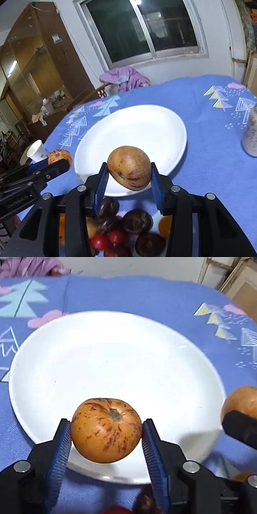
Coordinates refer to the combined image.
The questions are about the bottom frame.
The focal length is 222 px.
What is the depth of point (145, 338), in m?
0.338
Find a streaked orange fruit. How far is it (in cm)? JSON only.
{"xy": [106, 434], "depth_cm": 11.0}
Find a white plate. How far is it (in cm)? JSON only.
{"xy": [109, 357], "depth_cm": 31.1}
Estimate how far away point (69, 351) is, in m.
0.301
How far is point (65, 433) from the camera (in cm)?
10.5
